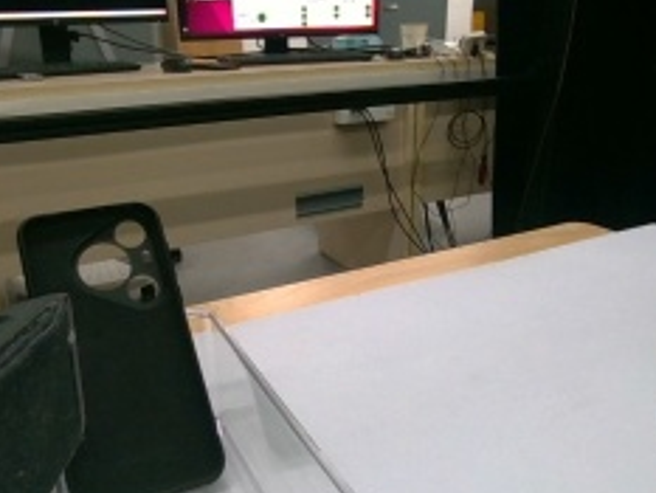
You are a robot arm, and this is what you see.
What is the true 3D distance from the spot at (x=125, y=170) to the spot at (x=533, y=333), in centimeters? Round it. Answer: Measured point to point, the spot at (x=125, y=170) and the spot at (x=533, y=333) are 119 centimetres apart.
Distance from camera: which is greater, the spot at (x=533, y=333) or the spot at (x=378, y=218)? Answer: In terms of distance to the camera, between the spot at (x=533, y=333) and the spot at (x=378, y=218) the larger belongs to the spot at (x=378, y=218).
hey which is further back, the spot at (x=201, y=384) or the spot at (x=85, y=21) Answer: For the spot at (x=201, y=384) versus the spot at (x=85, y=21), the deeper object is the spot at (x=85, y=21).
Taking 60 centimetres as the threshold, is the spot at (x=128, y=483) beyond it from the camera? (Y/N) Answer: N.
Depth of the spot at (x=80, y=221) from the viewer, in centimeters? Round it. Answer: The spot at (x=80, y=221) lies at roughly 34 centimetres from the camera.
